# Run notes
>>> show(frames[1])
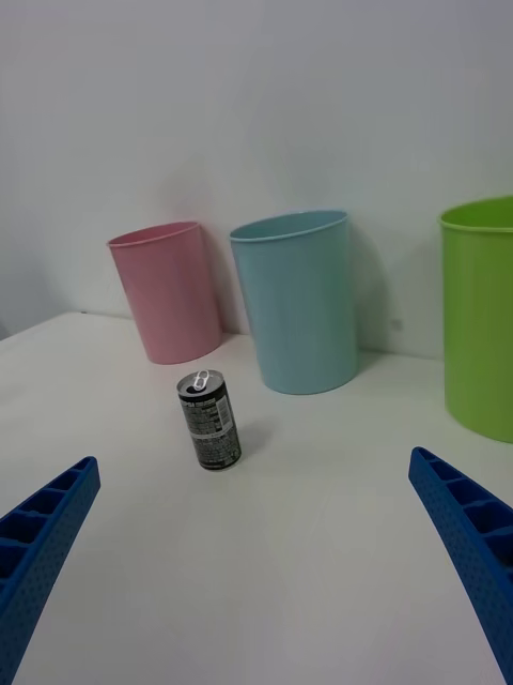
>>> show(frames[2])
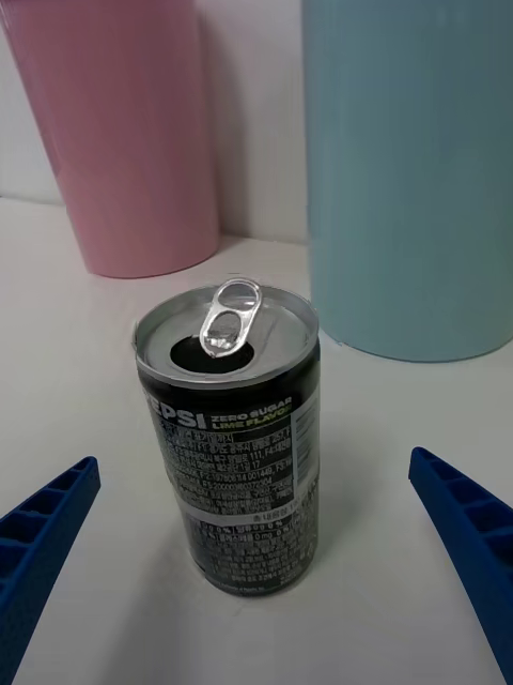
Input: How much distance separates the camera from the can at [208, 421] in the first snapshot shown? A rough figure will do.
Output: 447 mm.
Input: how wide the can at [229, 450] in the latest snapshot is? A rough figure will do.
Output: 48 mm.
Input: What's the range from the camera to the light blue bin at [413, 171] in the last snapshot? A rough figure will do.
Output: 204 mm.
